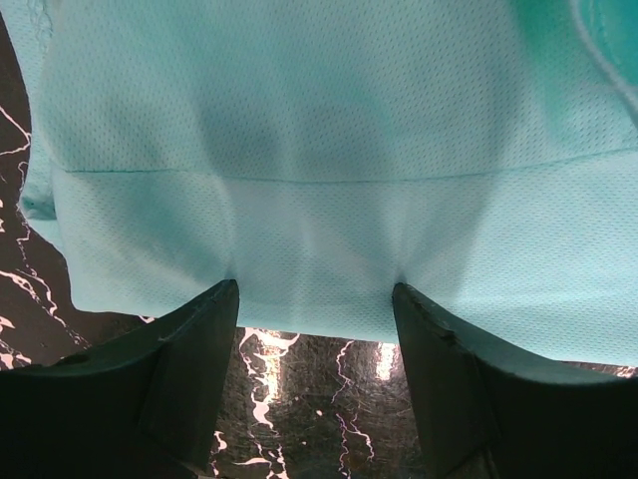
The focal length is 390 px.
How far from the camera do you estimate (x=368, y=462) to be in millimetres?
219

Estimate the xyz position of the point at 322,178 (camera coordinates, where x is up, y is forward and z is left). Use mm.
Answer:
(21, 127, -1)

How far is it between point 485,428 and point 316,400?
13.7 centimetres

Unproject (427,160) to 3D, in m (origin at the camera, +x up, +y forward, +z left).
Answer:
(0.026, 0.121, -0.033)

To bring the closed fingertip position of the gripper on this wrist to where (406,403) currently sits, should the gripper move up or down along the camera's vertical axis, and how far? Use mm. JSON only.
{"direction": "down", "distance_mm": 59}

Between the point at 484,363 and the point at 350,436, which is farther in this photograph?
the point at 350,436

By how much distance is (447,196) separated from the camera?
126mm

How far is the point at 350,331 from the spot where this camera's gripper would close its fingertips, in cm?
2.2

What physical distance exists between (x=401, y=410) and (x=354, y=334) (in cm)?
6.4

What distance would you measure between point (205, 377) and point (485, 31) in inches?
4.78

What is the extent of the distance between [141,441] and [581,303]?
14.6 centimetres

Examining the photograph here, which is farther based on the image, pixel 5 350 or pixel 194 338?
pixel 5 350

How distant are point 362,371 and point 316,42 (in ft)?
0.450

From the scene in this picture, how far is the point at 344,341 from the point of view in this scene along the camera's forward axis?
170 mm

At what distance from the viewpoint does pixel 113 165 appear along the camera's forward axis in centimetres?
12.7

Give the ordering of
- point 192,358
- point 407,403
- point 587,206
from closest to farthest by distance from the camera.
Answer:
point 192,358, point 587,206, point 407,403

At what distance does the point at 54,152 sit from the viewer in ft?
0.408

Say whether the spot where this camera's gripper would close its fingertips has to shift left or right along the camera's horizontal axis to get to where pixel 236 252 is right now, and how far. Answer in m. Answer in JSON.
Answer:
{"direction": "left", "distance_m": 0.029}

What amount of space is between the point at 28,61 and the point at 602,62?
0.166 meters

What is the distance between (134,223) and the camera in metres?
0.137

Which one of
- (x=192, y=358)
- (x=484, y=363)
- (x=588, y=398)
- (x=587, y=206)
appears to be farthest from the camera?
(x=587, y=206)

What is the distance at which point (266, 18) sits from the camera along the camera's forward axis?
0.106 m

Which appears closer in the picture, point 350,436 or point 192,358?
point 192,358

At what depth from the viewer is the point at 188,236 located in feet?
0.463

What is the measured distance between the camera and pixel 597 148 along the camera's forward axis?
0.112m

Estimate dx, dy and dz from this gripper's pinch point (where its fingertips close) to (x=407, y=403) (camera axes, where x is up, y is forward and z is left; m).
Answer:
(-0.059, 0.039, -0.044)

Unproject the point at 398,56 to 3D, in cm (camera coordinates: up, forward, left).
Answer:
(5.2, 10.7, -2.1)
